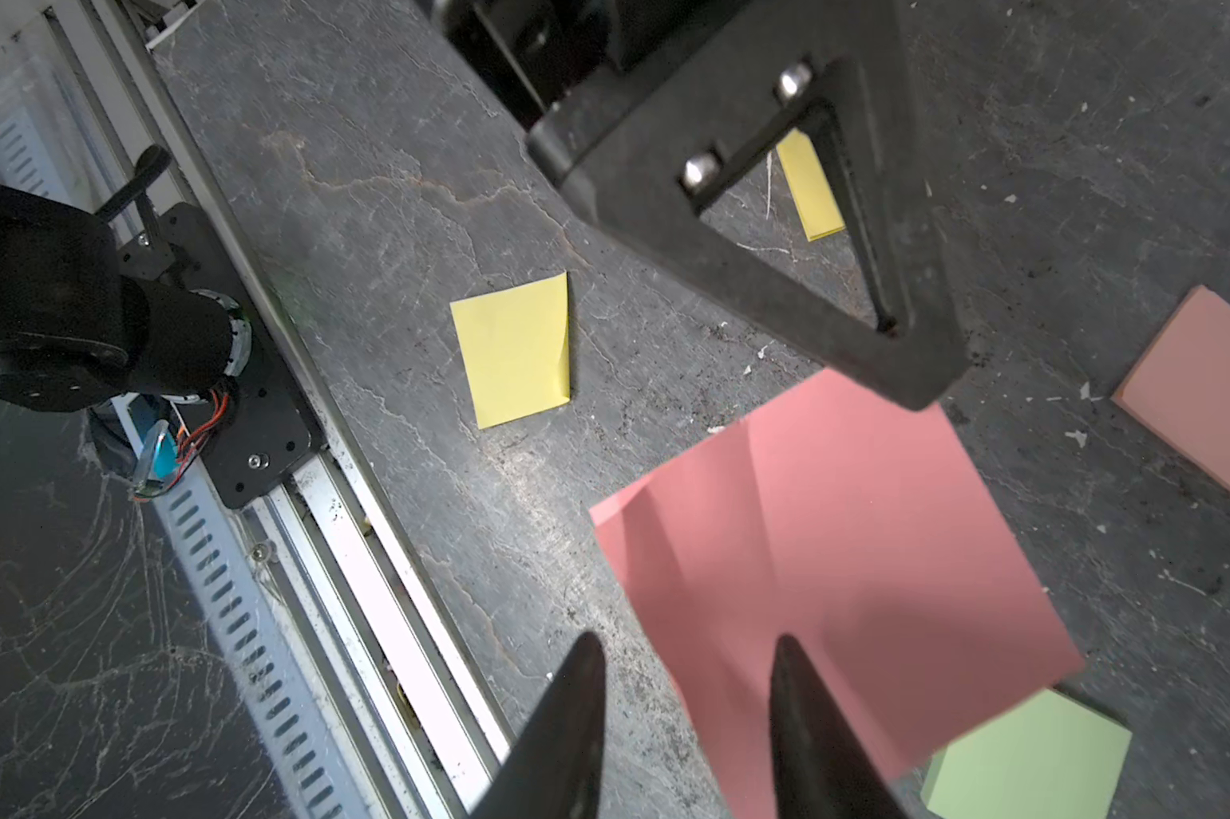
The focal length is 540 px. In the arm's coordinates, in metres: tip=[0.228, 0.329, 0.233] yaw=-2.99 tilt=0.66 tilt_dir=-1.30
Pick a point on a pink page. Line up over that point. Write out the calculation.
Pink page: at (824, 528)
Where the gripper would land: (703, 628)
Error right in the picture ≈ 0.026 m
Error up in the picture ≈ 0.020 m
Picture right, in the arm's axes = (cos(yaw), sin(yaw)) = (cos(-2.99), sin(-2.99)) = (-0.989, -0.151)
Picture up, in the arm's axes = (-sin(yaw), cos(yaw)) = (0.151, -0.989)
Move = error right × picture right + error up × picture up = 0.026 × (-0.989, -0.151) + 0.020 × (0.151, -0.989) = (-0.023, -0.024) m
New position = tip + move = (0.228, 0.329) + (-0.023, -0.024) = (0.205, 0.305) m
Distance to move = √((-0.023)² + (-0.024)²) = 0.033 m
Already lined up (within 0.02 m)? 0.033 ≥ 0.02, so no
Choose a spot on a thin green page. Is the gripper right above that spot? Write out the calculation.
Thin green page: at (1032, 771)
Where the gripper would land: (703, 628)
Error right in the picture ≈ 0.154 m
Error up in the picture ≈ -0.111 m
Picture right, in the arm's axes = (cos(yaw), sin(yaw)) = (cos(-2.99), sin(-2.99)) = (-0.989, -0.151)
Picture up, in the arm's axes = (-sin(yaw), cos(yaw)) = (0.151, -0.989)
Move = error right × picture right + error up × picture up = 0.154 × (-0.989, -0.151) + (-0.111) × (0.151, -0.989) = (-0.169, 0.087) m
New position = tip + move = (0.228, 0.329) + (-0.169, 0.087) = (0.059, 0.416) m
Distance to move = √((-0.169)² + 0.087²) = 0.190 m
Lined up (within 0.02 m)? 0.190 ≥ 0.02, so no
